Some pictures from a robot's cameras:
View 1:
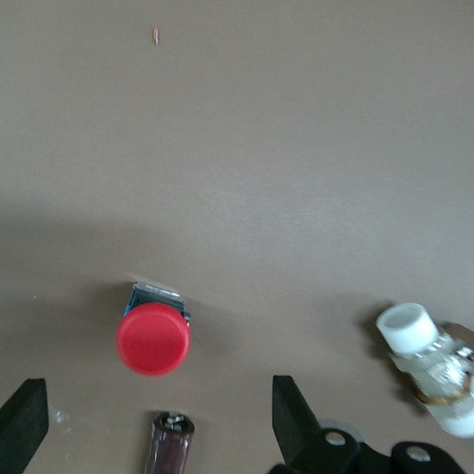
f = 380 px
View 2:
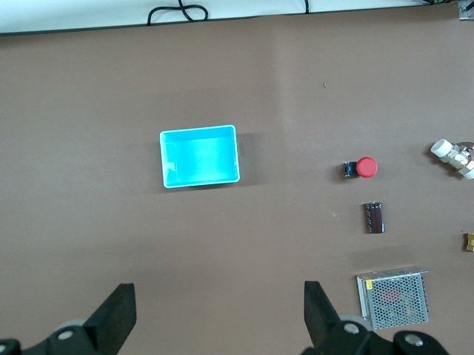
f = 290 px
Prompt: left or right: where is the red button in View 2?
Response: Right.

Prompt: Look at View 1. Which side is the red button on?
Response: Left.

